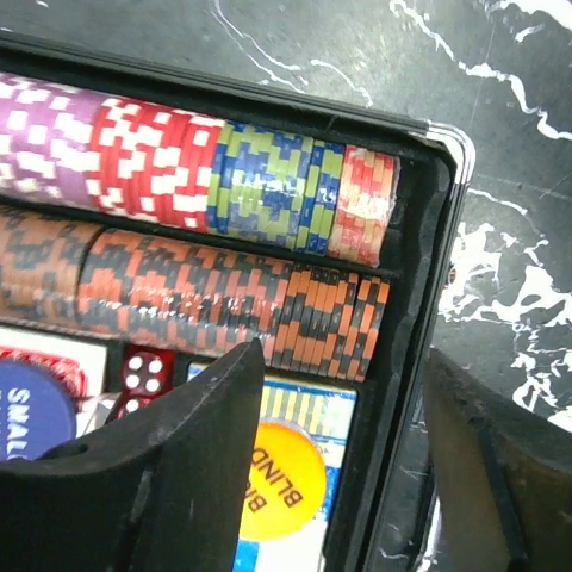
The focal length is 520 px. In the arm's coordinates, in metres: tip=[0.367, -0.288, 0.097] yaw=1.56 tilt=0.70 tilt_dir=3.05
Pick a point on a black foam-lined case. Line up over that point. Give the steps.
Black foam-lined case: pixel (431, 148)
Where the gripper would land: (334, 329)
Gap right in the picture ≈ 0.034 m
Gap up in the picture ≈ 0.060 m
Picture right, in the arm's axes = (cos(yaw), sin(yaw)) = (cos(1.56), sin(1.56)) = (0.011, 1.000)
Picture up, in the arm's axes = (-sin(yaw), cos(yaw)) = (-1.000, 0.011)
Move = gap right · picture right + gap up · picture up = 0.034 · (0.011, 1.000) + 0.060 · (-1.000, 0.011) = (-0.060, 0.035) m
Target = tip + move = (0.367, -0.288) + (-0.060, 0.035) = (0.307, -0.253) m
Distance to move = √((-0.060)² + 0.035²) = 0.069 m
Already lined up (within 0.02 m)? 0.069 ≥ 0.02, so no
